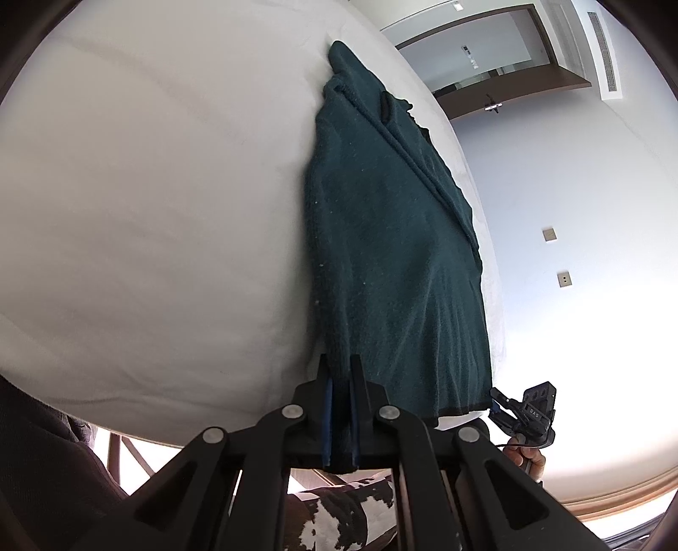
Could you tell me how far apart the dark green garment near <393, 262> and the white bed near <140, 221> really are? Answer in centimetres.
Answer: About 17.1 centimetres.
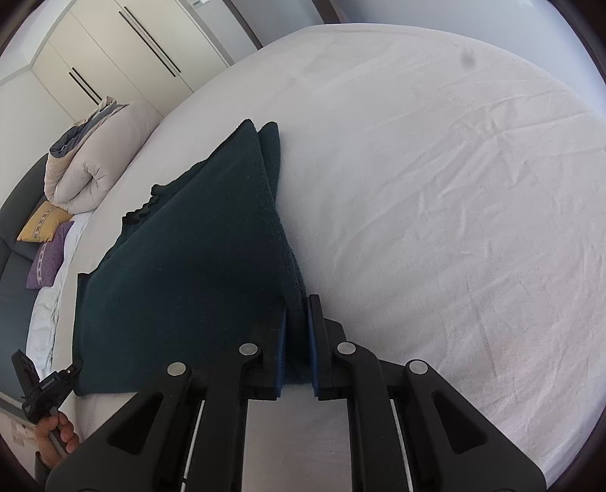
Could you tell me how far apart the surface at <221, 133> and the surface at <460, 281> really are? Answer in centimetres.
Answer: About 46.5 centimetres.
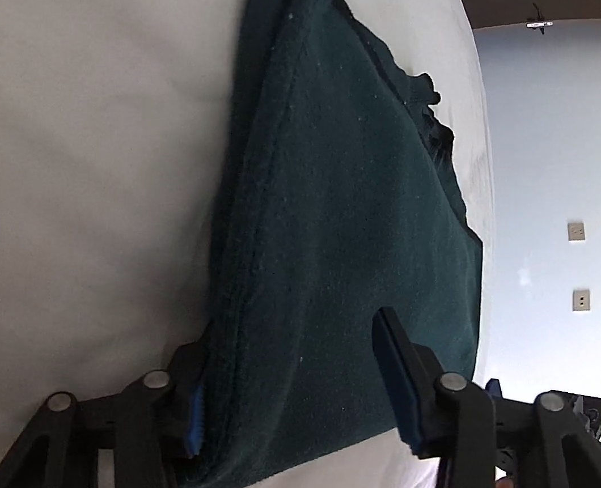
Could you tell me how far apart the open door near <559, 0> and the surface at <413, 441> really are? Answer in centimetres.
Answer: About 262.7 centimetres.
